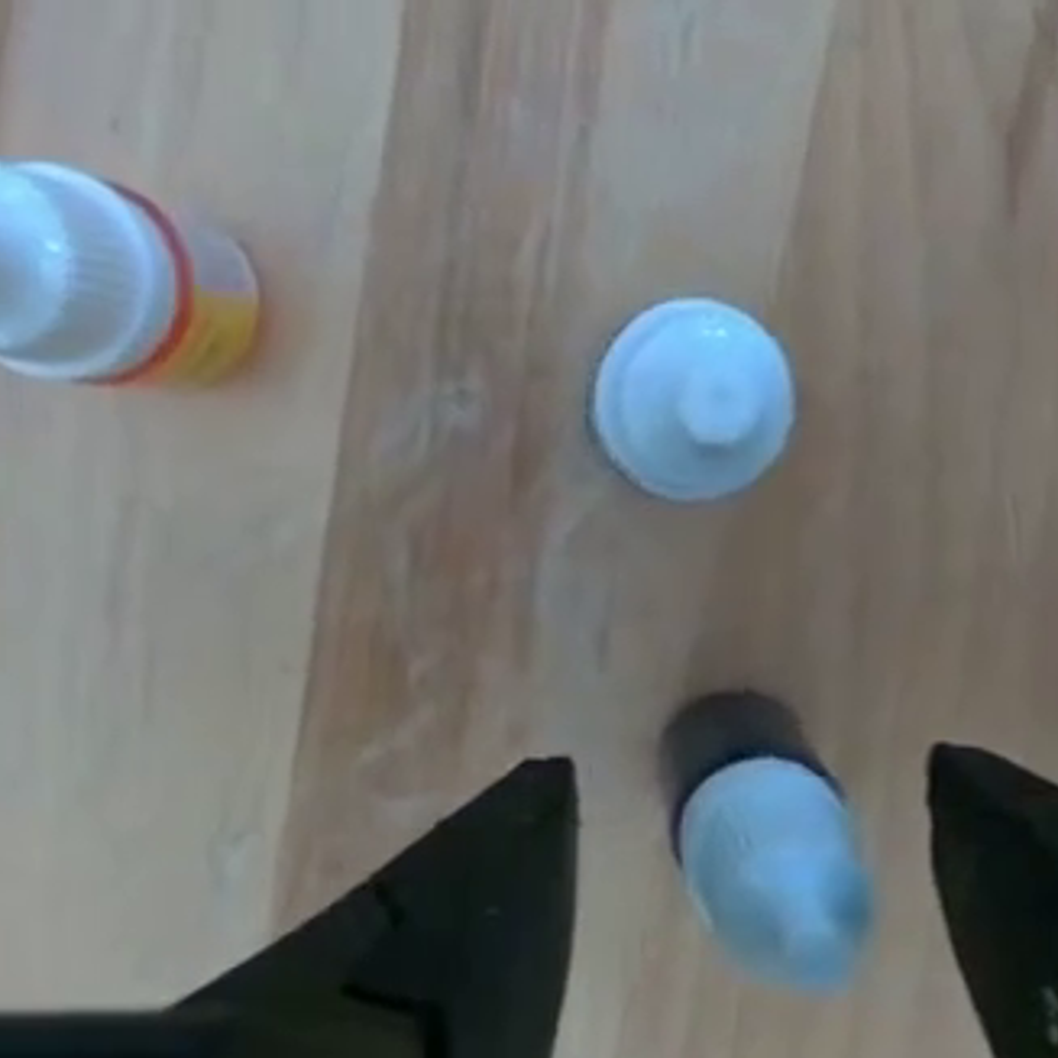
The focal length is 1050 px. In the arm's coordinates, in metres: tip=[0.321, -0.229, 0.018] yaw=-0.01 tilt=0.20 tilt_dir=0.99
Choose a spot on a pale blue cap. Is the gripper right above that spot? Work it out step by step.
Pale blue cap: at (758, 846)
Where the gripper would land: (746, 776)
Gap right in the picture ≈ -0.003 m
Gap up in the picture ≈ 0.002 m
Picture right, in the arm's axes = (cos(yaw), sin(yaw)) = (cos(-0.01), sin(-0.01)) = (1.000, -0.010)
Picture up, in the arm's axes = (-sin(yaw), cos(yaw)) = (0.010, 1.000)
Move = gap right × picture right + gap up × picture up = -0.003 × (1.000, -0.010) + 0.002 × (0.010, 1.000) = (-0.003, 0.002) m
Goal = tip + move = (0.321, -0.229) + (-0.003, 0.002) = (0.318, -0.227) m
Length of the move = √((-0.003)² + 0.002²) = 0.004 m
Lined up (within 0.02 m)? 0.004 < 0.02, so yes
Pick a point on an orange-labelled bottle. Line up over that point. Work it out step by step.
Orange-labelled bottle: at (59, 276)
Where the gripper would land: (746, 776)
Gap right in the picture ≈ -0.056 m
Gap up in the picture ≈ 0.048 m
Picture right, in the arm's axes = (cos(yaw), sin(yaw)) = (cos(-0.01), sin(-0.01)) = (1.000, -0.010)
Picture up, in the arm's axes = (-sin(yaw), cos(yaw)) = (0.010, 1.000)
Move = gap right × picture right + gap up × picture up = -0.056 × (1.000, -0.010) + 0.048 × (0.010, 1.000) = (-0.056, 0.049) m
Goal = tip + move = (0.321, -0.229) + (-0.056, 0.049) = (0.265, -0.180) m
Length of the move = √((-0.056)² + 0.049²) = 0.074 m
Lined up already (within 0.02 m)? 0.074 ≥ 0.02, so no
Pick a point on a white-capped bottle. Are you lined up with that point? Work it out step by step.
White-capped bottle: at (694, 396)
Where the gripper would land: (746, 776)
Gap right in the picture ≈ -0.009 m
Gap up in the picture ≈ 0.039 m
Picture right, in the arm's axes = (cos(yaw), sin(yaw)) = (cos(-0.01), sin(-0.01)) = (1.000, -0.010)
Picture up, in the arm's axes = (-sin(yaw), cos(yaw)) = (0.010, 1.000)
Move = gap right × picture right + gap up × picture up = -0.009 × (1.000, -0.010) + 0.039 × (0.010, 1.000) = (-0.009, 0.039) m
Goal = tip + move = (0.321, -0.229) + (-0.009, 0.039) = (0.312, -0.190) m
Length of the move = √((-0.009)² + 0.039²) = 0.040 m
Lined up (within 0.02 m)? 0.040 ≥ 0.02, so no
